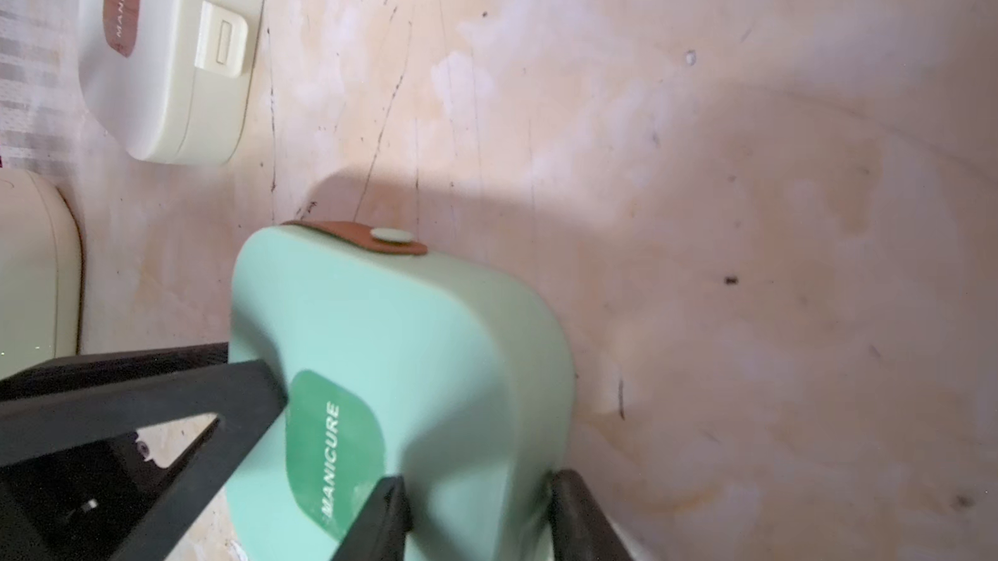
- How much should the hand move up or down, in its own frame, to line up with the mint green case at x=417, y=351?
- up 3.0 cm
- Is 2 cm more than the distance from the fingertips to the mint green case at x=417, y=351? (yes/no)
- no
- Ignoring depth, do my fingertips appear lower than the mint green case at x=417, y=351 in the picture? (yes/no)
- yes
